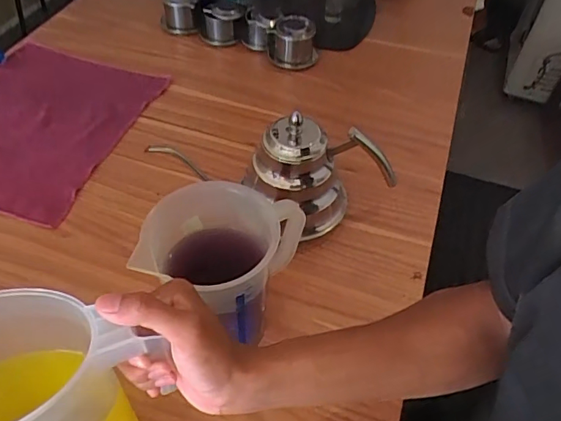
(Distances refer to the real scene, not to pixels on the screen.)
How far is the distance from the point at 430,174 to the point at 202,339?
19.46 inches

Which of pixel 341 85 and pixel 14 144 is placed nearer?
pixel 14 144

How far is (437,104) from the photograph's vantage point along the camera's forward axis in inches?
32.03

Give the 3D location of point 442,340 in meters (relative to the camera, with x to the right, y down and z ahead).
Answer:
(0.130, 0.104, 0.387)

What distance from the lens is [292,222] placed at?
0.46 m

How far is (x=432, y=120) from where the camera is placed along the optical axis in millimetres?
792

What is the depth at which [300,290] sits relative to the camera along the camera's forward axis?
1.892 feet

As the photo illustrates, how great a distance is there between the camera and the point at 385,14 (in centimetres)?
101.1

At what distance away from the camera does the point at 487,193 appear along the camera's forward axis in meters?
2.10

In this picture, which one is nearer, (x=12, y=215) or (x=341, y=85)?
(x=12, y=215)

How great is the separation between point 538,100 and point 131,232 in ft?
6.81

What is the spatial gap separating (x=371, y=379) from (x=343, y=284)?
8.53 inches

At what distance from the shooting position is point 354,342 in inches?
14.84

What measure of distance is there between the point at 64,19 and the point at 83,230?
526mm

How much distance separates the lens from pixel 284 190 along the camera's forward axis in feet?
1.89

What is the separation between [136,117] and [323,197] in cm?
36.1

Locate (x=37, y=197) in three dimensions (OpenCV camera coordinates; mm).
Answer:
(-325, -17, 646)

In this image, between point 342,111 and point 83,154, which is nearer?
point 83,154

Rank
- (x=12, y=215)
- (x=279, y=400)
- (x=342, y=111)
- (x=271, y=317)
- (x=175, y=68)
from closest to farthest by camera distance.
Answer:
1. (x=279, y=400)
2. (x=271, y=317)
3. (x=12, y=215)
4. (x=342, y=111)
5. (x=175, y=68)

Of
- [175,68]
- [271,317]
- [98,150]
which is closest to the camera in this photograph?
[271,317]

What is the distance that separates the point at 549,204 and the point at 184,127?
1.803 ft

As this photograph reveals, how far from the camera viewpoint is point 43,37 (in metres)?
0.95

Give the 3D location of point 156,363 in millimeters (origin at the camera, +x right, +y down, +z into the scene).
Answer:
(-85, 106, 333)
